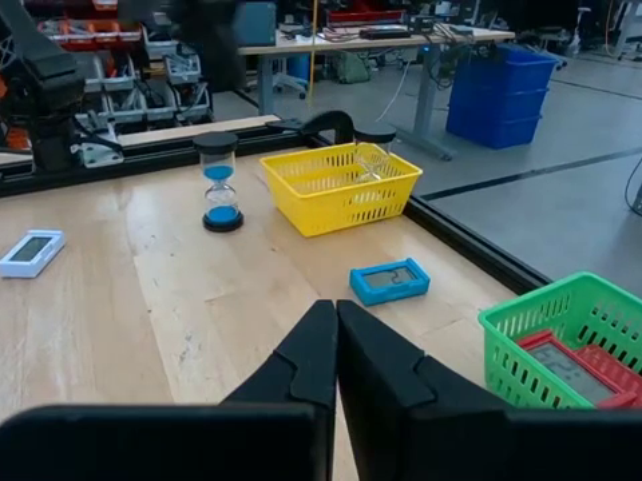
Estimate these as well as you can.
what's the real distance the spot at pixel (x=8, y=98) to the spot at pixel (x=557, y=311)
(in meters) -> 0.608 m
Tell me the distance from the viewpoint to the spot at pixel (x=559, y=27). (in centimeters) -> 392.0 cm
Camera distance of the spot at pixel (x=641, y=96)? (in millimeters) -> 4048 mm
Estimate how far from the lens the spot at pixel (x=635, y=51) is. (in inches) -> 206.5 in
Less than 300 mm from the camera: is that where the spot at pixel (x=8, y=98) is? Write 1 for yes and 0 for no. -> 0
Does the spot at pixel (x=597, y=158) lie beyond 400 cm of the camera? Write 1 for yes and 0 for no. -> 0
